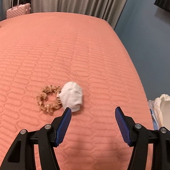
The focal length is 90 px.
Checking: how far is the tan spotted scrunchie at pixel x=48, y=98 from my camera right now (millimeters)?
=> roughly 224 mm
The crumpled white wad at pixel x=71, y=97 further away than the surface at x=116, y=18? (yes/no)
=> no
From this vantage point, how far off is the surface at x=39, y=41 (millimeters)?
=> roughly 374 mm
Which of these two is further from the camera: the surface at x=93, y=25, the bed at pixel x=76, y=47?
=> the surface at x=93, y=25
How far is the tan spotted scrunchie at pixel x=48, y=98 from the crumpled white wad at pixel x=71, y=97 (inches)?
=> roughly 2.7 in
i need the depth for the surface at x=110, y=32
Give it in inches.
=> roughly 24.5 in
